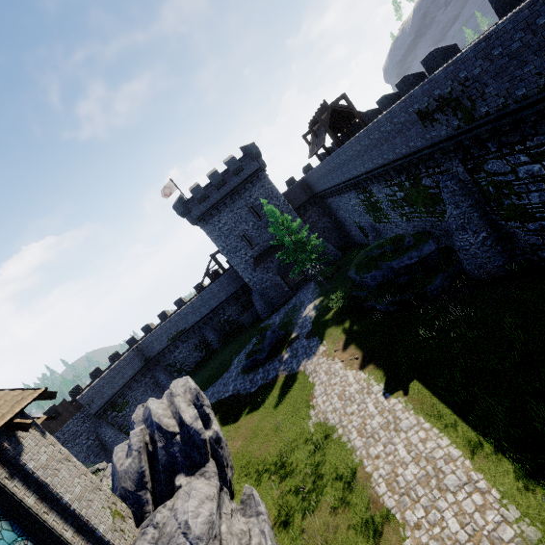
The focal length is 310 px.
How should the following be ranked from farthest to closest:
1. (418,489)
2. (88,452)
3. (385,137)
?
(88,452) → (385,137) → (418,489)

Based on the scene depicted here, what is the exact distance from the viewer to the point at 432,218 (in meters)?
20.2

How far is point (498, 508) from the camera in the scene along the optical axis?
8.54 m

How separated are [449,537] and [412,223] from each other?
19.0 m

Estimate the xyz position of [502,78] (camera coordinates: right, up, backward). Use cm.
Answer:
(751, 636, -974)

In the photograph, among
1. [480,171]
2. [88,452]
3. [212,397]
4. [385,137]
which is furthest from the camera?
[88,452]

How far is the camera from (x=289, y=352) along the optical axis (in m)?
24.7

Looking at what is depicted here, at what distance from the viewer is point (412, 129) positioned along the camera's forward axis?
49.3 ft

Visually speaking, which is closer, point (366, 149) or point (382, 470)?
point (382, 470)

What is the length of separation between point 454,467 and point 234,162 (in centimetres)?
3205

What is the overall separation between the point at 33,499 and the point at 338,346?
54.3 feet

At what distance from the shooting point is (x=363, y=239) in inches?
1426

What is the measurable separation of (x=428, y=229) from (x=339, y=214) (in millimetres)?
16609

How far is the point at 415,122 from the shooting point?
14.5 metres

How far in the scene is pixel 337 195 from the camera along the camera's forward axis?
33.3 m

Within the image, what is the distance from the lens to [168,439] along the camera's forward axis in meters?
13.4

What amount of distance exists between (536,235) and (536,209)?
5.30 feet

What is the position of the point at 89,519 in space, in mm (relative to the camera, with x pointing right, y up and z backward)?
(-5674, -7619, -9926)

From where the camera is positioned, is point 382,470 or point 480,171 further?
point 480,171

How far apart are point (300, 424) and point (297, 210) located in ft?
90.6

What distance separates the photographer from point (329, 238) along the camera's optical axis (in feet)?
133

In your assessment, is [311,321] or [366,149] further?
[311,321]

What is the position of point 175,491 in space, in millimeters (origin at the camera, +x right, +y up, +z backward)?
(-3777, -8535, -12470)
